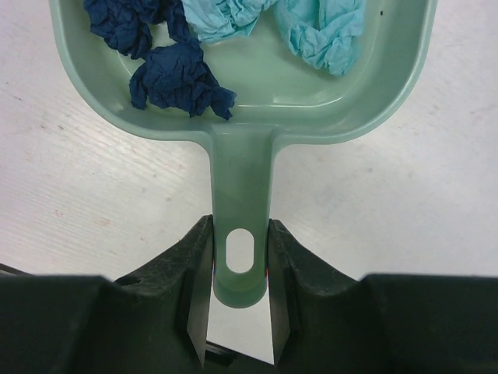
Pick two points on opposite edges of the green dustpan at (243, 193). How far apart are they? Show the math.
Actual span ≈ 12.4 cm
Opposite edges: (243, 39), (243, 306)
Span in pixels = 306 − 39 = 267 px
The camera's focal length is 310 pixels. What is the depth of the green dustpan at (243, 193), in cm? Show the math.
Depth = focal length × actual span / span in pixels = 310 × 12.4 / 267 = 14.4 cm
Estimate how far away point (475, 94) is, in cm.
24.1
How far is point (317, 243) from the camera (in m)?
0.264
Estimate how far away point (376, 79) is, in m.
0.141
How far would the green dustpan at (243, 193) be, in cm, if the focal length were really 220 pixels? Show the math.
Depth = focal length × actual span / span in pixels = 220 × 12.4 / 267 = 10.2 cm
